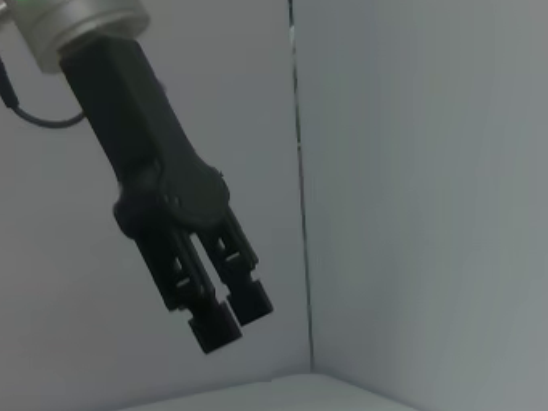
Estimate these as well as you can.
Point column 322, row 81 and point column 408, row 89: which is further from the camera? point column 322, row 81
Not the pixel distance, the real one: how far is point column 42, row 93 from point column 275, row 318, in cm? 31.8 cm
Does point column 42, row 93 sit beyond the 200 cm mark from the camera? no
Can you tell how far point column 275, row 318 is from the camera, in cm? 99.8 cm
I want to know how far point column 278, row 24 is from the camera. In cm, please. 98.5 cm
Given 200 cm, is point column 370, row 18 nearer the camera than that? yes
